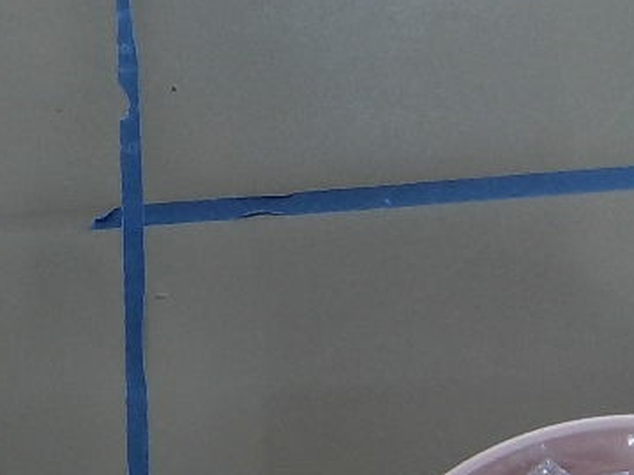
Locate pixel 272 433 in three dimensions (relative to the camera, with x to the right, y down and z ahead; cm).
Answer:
(-1.9, 8.5, 35.0)

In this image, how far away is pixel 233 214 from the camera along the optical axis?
14.46 inches

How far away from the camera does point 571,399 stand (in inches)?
13.74

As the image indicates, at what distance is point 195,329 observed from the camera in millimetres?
359

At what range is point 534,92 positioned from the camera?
37.2 cm

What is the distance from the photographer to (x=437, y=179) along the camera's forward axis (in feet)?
1.204

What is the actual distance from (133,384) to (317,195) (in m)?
0.118

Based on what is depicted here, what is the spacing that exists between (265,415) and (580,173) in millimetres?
171

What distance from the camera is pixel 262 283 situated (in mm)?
362

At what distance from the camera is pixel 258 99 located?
0.376 meters

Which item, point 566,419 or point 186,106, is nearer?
point 566,419

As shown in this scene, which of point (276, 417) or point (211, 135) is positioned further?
point (211, 135)

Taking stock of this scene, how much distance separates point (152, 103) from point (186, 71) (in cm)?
2.1

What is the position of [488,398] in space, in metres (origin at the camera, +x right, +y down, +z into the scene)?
(0.072, 0.068, 0.350)

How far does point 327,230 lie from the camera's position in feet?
1.197

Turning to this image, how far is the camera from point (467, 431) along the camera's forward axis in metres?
0.348

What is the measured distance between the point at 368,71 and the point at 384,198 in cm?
5.9

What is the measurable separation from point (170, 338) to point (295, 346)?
0.056 m

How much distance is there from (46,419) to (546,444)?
0.706 ft

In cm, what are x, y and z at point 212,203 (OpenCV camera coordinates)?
(-4.7, -1.5, 36.9)

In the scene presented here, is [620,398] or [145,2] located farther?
[145,2]
